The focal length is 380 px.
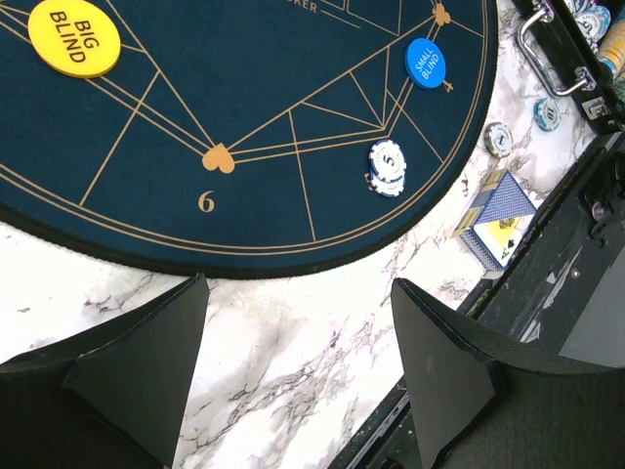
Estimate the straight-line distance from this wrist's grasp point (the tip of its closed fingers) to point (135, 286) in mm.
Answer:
159

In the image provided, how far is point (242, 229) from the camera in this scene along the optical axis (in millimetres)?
290

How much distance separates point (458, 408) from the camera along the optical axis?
0.272 ft

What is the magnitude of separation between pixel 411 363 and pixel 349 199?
224 mm

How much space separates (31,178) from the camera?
0.232 metres

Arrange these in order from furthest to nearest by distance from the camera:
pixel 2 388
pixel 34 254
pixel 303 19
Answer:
pixel 303 19 → pixel 34 254 → pixel 2 388

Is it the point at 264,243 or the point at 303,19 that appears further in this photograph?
the point at 303,19

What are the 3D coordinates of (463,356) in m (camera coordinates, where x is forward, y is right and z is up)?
(0.079, 0.030, -0.024)

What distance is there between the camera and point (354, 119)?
13.51 inches

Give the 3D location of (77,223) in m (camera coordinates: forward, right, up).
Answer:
(0.241, -0.152, 0.010)

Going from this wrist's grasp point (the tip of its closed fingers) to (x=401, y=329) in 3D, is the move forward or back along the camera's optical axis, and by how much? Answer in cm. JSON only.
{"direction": "back", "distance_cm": 1.8}

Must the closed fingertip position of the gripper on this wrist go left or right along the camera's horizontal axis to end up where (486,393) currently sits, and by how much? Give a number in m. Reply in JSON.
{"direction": "right", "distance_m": 0.038}

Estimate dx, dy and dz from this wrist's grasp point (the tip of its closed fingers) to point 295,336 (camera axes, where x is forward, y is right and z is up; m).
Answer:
(0.160, -0.010, -0.060)

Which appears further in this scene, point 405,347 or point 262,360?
point 262,360

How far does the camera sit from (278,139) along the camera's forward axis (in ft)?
1.012

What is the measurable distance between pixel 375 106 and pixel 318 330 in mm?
210

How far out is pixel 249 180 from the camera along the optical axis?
0.295m

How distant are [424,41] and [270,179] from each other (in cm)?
22.2

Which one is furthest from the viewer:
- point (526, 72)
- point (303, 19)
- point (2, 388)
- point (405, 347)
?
point (526, 72)

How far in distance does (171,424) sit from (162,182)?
0.192 metres

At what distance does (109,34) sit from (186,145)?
3.32 inches

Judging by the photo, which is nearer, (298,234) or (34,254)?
(34,254)

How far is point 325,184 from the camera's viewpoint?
325 mm

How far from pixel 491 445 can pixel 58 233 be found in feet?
0.851

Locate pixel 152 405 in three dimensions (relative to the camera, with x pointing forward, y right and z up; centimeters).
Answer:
(9.9, -4.3, -4.3)

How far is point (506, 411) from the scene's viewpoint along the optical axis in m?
0.063

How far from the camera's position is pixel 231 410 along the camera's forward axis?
11.12 inches
